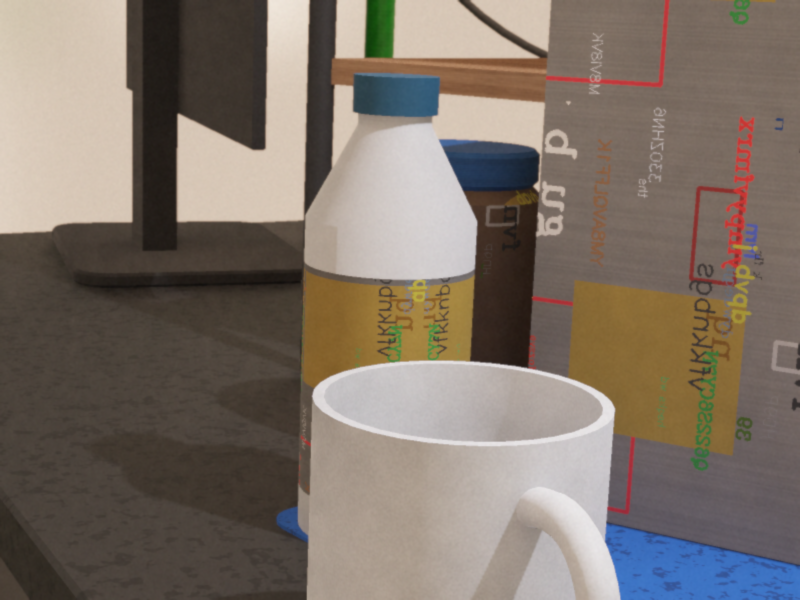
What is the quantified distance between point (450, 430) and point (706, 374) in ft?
0.40

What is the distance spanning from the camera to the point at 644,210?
486 millimetres

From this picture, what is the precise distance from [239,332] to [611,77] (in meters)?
0.37

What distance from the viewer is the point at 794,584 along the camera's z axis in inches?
18.29

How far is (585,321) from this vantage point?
1.654 ft

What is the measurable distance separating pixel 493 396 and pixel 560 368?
0.376 feet

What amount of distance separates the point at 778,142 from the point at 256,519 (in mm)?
230

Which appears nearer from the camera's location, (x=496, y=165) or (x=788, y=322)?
(x=788, y=322)

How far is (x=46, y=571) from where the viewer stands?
1.542ft

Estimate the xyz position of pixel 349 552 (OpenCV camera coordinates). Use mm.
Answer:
(-13, 64, 344)

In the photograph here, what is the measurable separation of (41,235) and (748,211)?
745 mm

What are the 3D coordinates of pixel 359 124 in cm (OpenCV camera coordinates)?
(-1.4, -6.1, 47.2)

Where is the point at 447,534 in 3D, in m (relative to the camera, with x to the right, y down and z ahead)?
(0.012, 0.057, 0.331)

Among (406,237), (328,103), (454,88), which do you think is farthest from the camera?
(328,103)

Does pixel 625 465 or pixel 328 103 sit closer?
pixel 625 465

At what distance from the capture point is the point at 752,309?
18.62 inches

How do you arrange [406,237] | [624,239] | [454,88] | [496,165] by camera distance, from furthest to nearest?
[454,88], [496,165], [624,239], [406,237]

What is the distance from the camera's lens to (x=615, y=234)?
0.49 metres

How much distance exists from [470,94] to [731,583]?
0.27 metres

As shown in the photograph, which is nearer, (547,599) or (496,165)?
(547,599)

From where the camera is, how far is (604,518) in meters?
0.36

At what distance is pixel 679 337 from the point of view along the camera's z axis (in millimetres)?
487

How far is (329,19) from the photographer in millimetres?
675
